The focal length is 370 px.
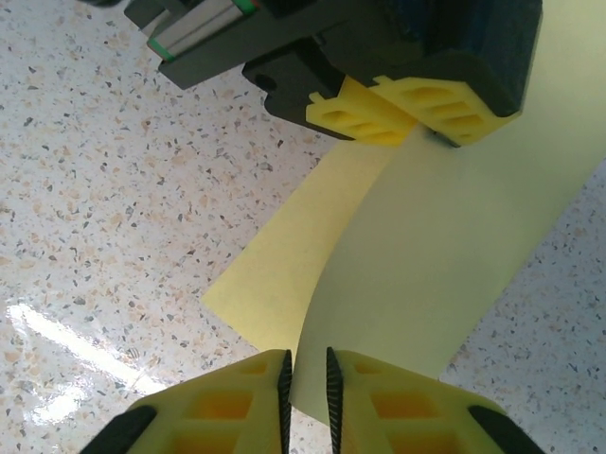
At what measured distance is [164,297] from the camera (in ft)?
0.50

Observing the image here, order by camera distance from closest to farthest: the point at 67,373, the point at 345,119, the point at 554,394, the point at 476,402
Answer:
1. the point at 476,402
2. the point at 345,119
3. the point at 67,373
4. the point at 554,394

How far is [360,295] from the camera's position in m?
0.13

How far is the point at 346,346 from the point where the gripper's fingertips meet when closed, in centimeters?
4.4

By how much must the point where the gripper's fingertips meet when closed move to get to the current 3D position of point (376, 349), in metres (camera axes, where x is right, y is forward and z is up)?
(0.026, 0.049, -0.011)

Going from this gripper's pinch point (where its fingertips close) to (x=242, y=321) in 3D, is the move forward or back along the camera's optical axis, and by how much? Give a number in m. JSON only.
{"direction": "forward", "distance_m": 0.063}

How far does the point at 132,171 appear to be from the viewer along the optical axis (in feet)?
0.51

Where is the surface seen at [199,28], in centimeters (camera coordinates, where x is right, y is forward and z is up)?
(-2.3, 8.0, 4.4)

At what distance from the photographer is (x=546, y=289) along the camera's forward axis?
0.17 meters

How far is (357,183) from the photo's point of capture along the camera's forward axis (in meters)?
0.16

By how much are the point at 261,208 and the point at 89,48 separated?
0.328ft

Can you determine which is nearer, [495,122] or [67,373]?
[495,122]

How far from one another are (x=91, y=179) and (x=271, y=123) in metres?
0.08

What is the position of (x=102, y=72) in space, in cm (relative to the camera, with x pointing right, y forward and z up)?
(-8.6, 15.6, 6.7)

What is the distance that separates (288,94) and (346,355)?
0.225 ft

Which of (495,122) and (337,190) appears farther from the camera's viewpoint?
(337,190)

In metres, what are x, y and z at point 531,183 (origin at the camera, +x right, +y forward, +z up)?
(0.100, 0.162, 0.021)

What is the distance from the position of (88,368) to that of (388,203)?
0.14 m

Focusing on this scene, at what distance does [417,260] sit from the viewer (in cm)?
14.1

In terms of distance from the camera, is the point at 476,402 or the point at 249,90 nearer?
the point at 476,402

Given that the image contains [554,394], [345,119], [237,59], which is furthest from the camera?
[554,394]

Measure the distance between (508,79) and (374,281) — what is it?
0.08m

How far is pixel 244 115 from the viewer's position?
6.34 inches

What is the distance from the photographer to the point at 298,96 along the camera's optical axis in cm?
9.9

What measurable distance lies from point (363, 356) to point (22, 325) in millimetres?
142

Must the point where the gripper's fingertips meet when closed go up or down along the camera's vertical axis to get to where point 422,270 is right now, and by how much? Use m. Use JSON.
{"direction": "up", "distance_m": 0.019}

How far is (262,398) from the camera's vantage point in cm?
6.6
